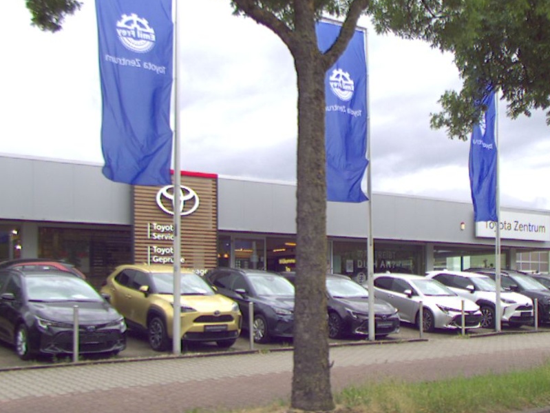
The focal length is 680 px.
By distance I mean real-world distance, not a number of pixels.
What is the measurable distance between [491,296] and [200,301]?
33.6 ft

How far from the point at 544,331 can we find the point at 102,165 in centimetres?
1303

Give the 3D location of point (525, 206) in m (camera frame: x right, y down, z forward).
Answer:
(10.15, -0.01, 27.30)

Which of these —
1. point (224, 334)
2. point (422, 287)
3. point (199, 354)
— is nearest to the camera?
point (199, 354)

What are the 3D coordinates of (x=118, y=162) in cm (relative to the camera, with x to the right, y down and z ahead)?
(-270, -71, 1216)

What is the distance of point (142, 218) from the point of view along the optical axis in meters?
19.0

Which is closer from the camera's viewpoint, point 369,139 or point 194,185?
point 369,139

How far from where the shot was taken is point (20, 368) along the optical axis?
1040 cm

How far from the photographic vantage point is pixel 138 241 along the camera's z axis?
18.5 metres

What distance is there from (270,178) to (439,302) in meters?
6.45

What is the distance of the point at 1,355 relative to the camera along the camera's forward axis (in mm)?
11886

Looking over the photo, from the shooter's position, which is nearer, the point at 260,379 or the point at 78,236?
the point at 260,379

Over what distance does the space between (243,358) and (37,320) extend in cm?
353

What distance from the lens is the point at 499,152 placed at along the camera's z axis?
1888 cm

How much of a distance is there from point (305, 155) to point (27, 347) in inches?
283

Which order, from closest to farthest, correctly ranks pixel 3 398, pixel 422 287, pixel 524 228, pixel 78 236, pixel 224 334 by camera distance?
pixel 3 398 < pixel 224 334 < pixel 422 287 < pixel 78 236 < pixel 524 228

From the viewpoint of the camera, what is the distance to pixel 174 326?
12.5 metres

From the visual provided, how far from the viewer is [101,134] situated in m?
12.0

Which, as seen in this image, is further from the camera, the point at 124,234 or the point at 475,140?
the point at 124,234

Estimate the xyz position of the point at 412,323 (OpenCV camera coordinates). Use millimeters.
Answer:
(4022, 3281, 19508)

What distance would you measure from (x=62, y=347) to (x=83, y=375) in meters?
1.84

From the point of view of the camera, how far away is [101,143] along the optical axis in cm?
1195

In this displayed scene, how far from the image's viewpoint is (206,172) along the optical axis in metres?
19.8
